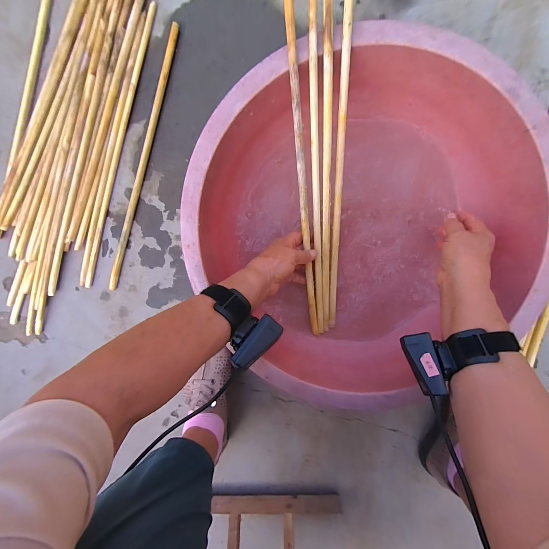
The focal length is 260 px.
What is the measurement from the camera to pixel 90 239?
0.497 meters

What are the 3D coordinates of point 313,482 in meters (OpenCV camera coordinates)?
(0.081, 0.428, 0.532)

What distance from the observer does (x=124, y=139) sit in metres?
0.467

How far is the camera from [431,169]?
418 mm

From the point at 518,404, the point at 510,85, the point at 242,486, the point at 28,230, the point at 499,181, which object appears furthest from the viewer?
the point at 242,486

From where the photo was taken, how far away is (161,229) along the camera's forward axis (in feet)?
1.610

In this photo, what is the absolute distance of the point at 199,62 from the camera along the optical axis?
0.445m

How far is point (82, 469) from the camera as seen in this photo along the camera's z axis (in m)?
0.159

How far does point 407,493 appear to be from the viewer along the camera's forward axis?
49.7 cm

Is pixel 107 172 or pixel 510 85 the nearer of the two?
pixel 510 85

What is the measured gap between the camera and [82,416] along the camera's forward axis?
0.174 meters

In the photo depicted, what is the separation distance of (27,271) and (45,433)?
495 millimetres

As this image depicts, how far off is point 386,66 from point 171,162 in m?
0.368

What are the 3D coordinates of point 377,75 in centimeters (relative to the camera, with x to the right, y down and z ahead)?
(14.1, -27.3, 35.6)

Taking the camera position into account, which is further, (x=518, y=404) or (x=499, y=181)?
(x=499, y=181)

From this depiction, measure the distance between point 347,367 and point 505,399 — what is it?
0.205m

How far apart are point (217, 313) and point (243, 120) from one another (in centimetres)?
25.8

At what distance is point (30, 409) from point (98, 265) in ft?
1.316

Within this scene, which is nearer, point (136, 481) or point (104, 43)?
point (136, 481)

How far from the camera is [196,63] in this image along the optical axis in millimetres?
445

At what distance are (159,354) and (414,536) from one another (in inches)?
24.62

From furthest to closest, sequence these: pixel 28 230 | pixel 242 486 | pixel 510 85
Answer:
pixel 242 486, pixel 28 230, pixel 510 85

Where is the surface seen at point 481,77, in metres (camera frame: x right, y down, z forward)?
(0.247, -0.236, 0.310)
